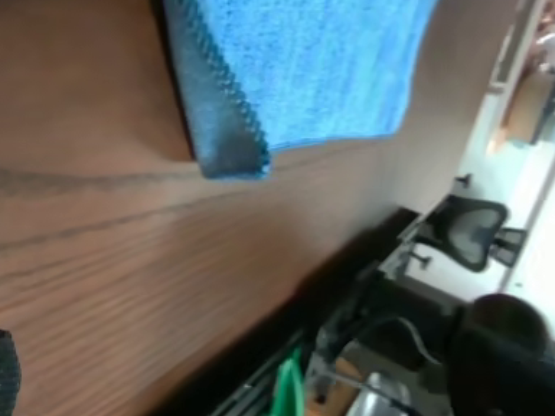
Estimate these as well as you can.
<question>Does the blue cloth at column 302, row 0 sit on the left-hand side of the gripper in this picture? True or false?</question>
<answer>False</answer>
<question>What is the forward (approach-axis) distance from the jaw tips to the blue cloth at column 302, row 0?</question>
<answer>5.7 inches</answer>
